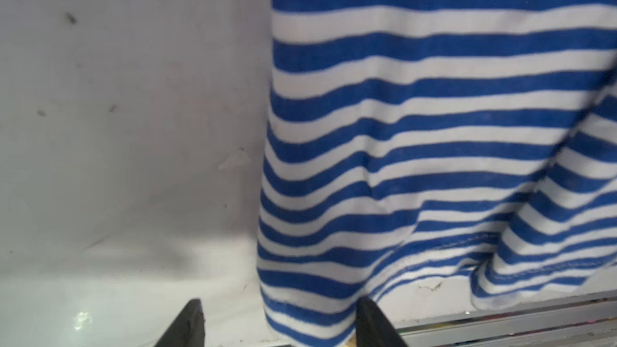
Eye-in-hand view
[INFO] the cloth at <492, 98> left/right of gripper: right
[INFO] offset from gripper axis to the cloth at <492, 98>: 5.2 cm to the right, 6.5 cm up
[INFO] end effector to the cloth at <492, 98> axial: 0.8 cm
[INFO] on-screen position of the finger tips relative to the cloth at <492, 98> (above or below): below
